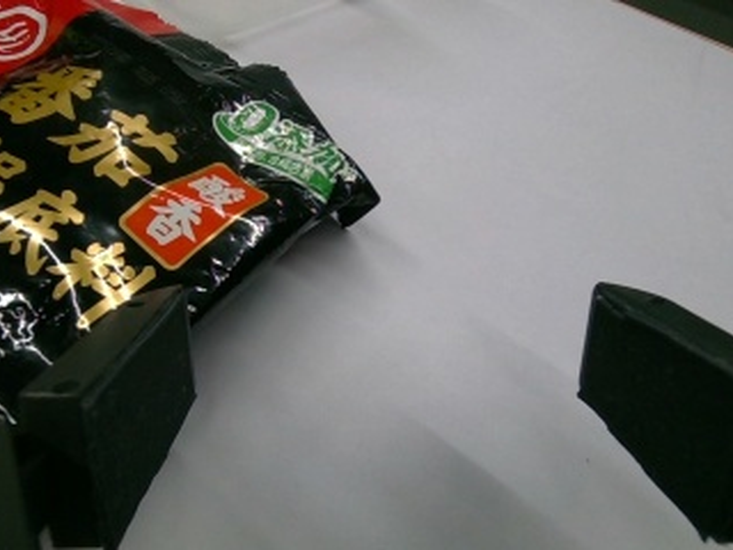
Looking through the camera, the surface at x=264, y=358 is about 5.0 inches away.
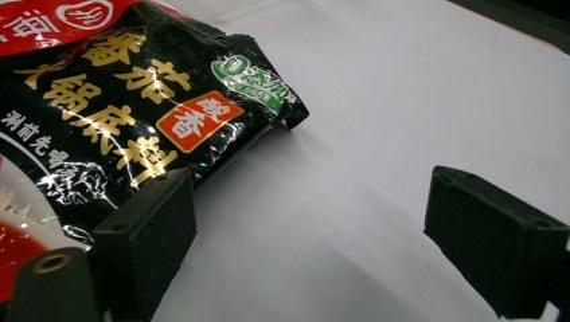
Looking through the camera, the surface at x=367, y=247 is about 4.9 inches away.
